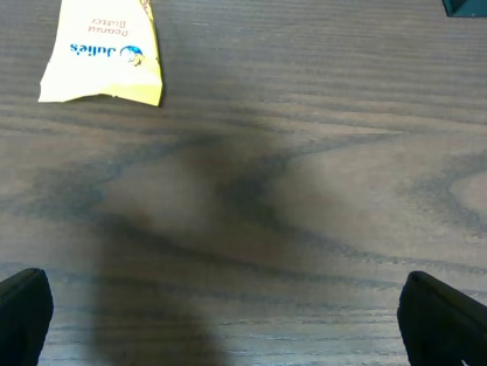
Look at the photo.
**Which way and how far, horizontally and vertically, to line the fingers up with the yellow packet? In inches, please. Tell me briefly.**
About 2.5 in left and 1.1 in up.

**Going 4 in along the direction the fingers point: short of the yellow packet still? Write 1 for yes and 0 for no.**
1

